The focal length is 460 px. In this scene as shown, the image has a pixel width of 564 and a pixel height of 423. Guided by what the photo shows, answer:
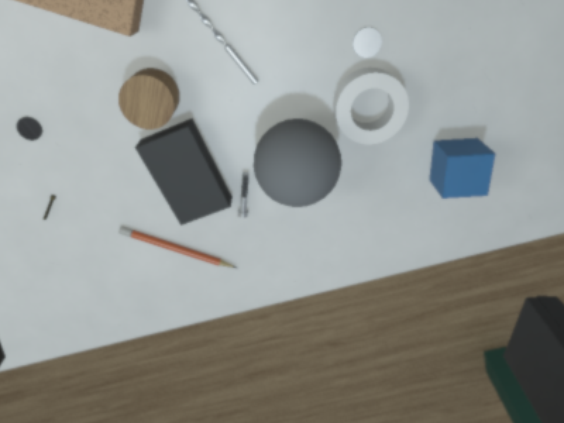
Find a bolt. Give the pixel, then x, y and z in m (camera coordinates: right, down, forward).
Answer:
(244, 196), at (-0.031, -0.012, 0.382)

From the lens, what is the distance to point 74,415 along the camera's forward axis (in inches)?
64.01

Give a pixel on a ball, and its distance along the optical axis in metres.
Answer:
[296,162], 0.309 metres

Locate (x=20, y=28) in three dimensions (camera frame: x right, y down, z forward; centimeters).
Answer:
(-18.4, -12.8, 32.3)

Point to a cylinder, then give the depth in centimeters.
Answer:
(148, 99), 32.4 centimeters

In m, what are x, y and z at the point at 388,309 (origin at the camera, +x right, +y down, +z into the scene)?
(0.330, 0.304, 1.426)

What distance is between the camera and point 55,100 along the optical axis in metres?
0.348

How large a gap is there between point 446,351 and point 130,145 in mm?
1427

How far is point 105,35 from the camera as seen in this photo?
326 millimetres

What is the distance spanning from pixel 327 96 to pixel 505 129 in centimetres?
14.6

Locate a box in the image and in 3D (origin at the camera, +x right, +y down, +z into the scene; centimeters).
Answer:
(185, 171), at (-7.5, -3.1, 35.6)

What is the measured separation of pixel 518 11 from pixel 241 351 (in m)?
1.349

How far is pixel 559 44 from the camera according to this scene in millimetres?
336

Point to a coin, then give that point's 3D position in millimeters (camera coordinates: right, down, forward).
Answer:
[367, 43], at (62, -121, 331)

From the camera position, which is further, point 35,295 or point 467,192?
point 35,295

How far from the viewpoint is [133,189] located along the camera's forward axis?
15.15 inches

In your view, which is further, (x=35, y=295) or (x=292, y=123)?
(x=35, y=295)

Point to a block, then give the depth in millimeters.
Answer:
(461, 168), 344 millimeters

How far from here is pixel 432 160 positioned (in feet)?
1.232

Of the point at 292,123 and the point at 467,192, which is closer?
the point at 292,123

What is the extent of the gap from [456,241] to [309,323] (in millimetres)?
1080

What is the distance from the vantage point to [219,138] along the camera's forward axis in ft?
1.198

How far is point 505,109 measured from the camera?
0.359 metres
